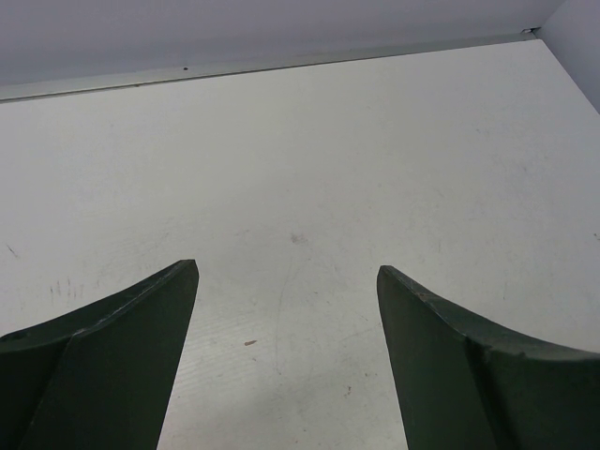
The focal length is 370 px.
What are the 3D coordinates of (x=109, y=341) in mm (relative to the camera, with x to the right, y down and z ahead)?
(-43, 26, 83)

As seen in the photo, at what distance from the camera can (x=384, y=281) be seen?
137mm

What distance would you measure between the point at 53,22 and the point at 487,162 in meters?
0.596

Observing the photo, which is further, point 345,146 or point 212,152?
point 345,146

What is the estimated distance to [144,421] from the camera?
0.335 ft

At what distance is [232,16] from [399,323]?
504 millimetres

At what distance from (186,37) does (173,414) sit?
1.511 feet

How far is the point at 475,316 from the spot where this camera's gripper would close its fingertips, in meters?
0.078

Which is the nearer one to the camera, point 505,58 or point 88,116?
point 88,116

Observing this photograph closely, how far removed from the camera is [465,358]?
69mm

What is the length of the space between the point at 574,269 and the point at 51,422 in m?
0.612

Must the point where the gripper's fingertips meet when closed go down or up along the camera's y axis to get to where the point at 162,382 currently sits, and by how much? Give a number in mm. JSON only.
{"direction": "down", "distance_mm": 31}

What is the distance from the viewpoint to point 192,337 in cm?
37.1

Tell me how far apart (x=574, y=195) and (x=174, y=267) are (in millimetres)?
640

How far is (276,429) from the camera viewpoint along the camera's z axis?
1.159 feet

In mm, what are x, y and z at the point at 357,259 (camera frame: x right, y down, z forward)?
(71, 36, 443)

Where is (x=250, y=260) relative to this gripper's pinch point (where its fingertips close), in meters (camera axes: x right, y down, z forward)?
(-0.048, 0.018, 0.266)

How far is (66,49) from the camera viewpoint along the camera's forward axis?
1.474ft

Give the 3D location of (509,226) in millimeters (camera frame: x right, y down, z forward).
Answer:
(295, -4, 511)

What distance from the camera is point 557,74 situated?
0.678 metres

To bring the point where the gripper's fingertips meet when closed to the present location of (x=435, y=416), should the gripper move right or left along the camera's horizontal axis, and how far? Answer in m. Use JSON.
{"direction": "right", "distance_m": 0.037}

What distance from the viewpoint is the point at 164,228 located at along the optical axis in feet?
1.344

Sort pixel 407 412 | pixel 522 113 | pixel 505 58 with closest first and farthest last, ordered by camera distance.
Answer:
pixel 407 412, pixel 522 113, pixel 505 58

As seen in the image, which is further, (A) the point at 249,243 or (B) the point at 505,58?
(B) the point at 505,58

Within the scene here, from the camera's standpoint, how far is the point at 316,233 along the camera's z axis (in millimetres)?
445

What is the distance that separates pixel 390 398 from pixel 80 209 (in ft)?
1.282

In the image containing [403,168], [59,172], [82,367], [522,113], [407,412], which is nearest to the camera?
[82,367]
